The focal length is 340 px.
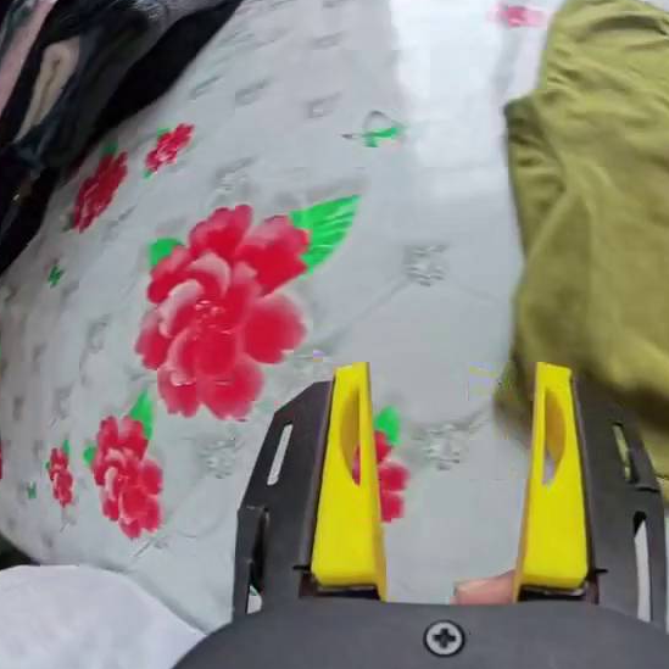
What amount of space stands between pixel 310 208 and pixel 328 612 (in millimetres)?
315

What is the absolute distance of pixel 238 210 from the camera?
34.9cm

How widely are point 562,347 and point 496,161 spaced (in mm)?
174

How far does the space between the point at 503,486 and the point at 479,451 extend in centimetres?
3.1

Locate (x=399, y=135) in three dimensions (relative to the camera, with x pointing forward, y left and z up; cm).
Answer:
(30.3, -5.2, 19.4)

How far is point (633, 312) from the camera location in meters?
0.185

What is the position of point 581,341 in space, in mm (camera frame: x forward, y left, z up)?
(196, -170, -2)

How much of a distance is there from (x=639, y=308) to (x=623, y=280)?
0.98 inches

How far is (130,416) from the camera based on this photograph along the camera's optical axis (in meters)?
0.342

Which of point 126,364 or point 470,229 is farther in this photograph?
point 126,364

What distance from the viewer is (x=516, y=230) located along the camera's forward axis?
238 mm

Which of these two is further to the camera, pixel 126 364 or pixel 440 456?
pixel 126 364

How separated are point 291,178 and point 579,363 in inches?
12.20

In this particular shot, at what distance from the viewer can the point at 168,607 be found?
282 mm

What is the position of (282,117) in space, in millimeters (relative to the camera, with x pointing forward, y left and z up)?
(370, 75, 252)

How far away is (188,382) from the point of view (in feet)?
1.051

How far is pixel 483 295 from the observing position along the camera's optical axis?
238mm

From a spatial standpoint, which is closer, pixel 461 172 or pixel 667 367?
pixel 667 367

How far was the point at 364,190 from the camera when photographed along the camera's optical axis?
30.0 cm

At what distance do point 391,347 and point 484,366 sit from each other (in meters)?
0.070

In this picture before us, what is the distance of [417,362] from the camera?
24.4 cm
